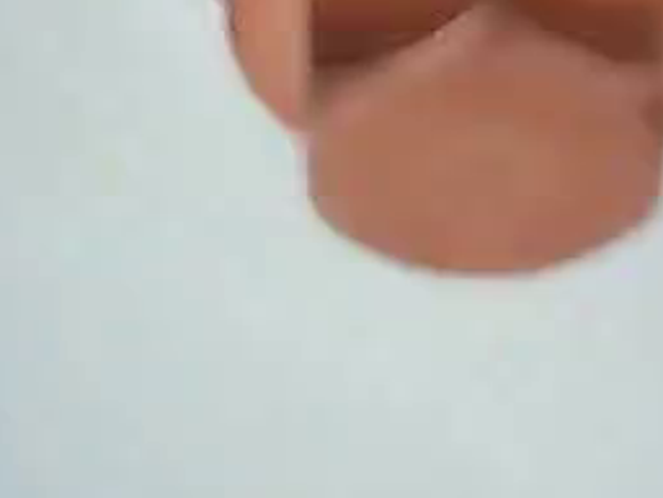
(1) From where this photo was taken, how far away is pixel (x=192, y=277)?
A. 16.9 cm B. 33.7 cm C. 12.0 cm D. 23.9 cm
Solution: A
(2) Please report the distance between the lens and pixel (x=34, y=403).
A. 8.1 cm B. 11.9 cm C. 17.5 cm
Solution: C
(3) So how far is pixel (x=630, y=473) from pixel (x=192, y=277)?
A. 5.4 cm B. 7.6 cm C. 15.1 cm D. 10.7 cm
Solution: B
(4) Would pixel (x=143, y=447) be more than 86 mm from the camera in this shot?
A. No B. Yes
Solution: B
